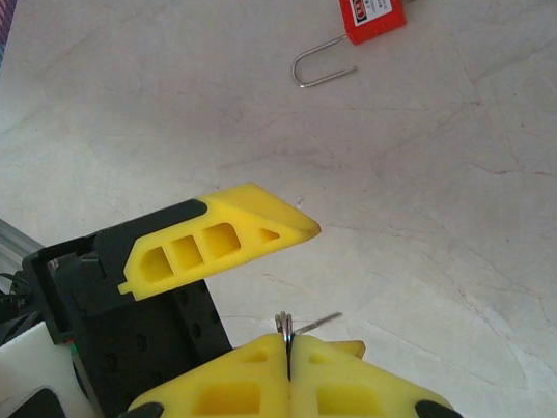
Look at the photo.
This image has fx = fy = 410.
[request] What's the camera's distance to the point at (385, 140)?
A. 96.8 cm
B. 166.5 cm
C. 32.7 cm
D. 56.3 cm
[reply] C. 32.7 cm
[request] How far from the silver shackle seen at (301, 59) is the point at (63, 246)?
A. 27.9 cm
B. 17.5 cm
[reply] A. 27.9 cm
[request] depth from camera for the silver shackle seen at (301, 59)
A. 17.7 cm
B. 36.4 cm
[reply] B. 36.4 cm
[request] Can you tell how far the point at (57, 209) is from the camera?
A. 12.2 cm
B. 50.7 cm
C. 24.8 cm
D. 103.5 cm
[reply] B. 50.7 cm
[request] How distant is the point at (357, 103) from the point at (148, 122)?
A. 23.3 cm
B. 14.0 cm
C. 5.1 cm
D. 8.5 cm
[reply] A. 23.3 cm
